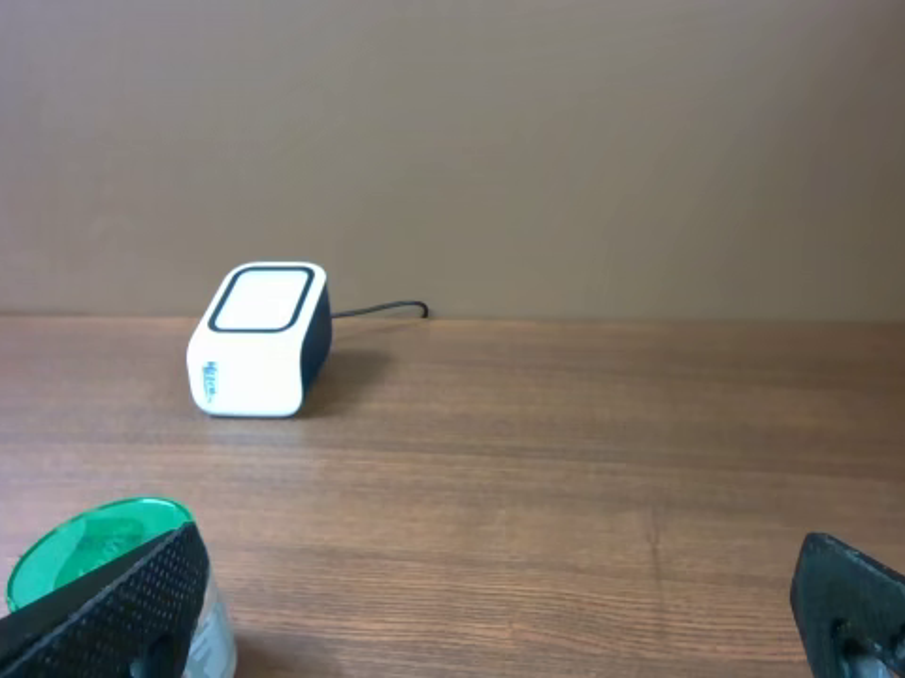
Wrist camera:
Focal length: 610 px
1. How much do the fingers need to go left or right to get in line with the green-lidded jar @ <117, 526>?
left 15.8 cm
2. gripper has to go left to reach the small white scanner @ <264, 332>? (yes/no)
yes
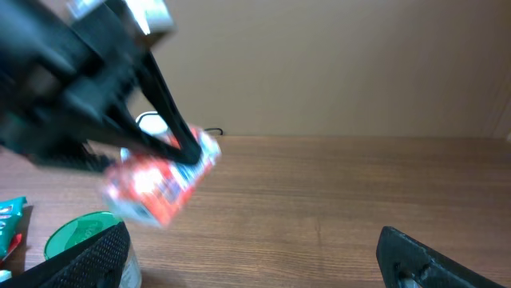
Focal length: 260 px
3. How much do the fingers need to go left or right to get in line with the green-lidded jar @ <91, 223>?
left 15.8 cm
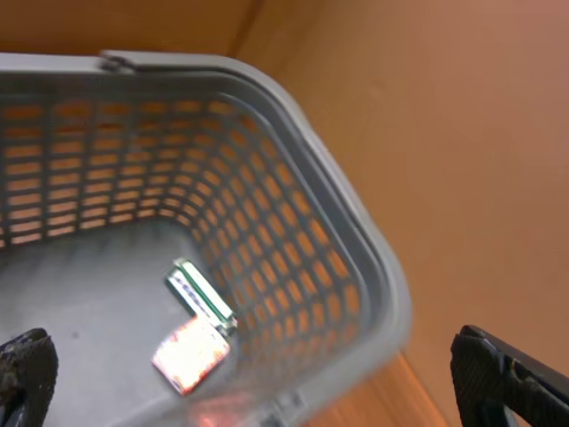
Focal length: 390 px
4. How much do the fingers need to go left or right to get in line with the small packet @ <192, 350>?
left 7.3 cm
